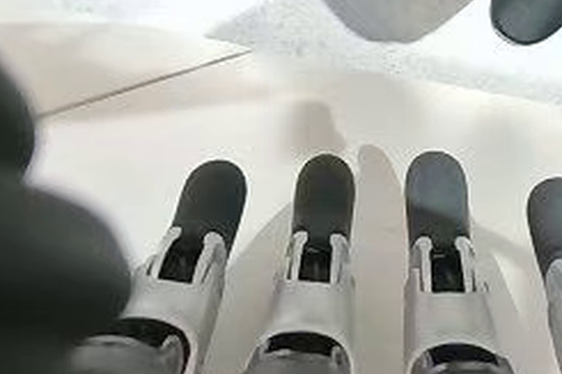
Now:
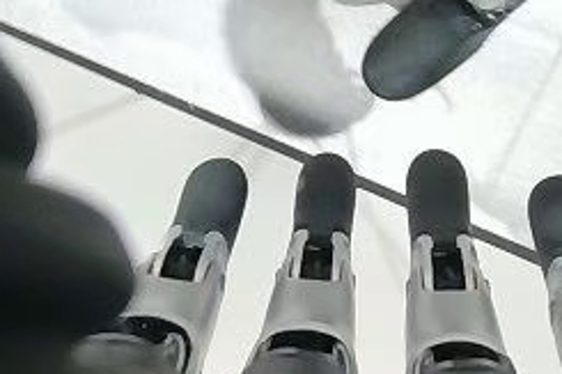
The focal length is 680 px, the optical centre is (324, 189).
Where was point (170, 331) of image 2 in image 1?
on the gripper
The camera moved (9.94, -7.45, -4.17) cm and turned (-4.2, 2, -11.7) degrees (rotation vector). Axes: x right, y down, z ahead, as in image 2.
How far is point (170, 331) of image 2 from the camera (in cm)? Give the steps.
Match in image 1: it moves with the camera, so can't triangulate
Estimated depth ≈ 9.7 cm
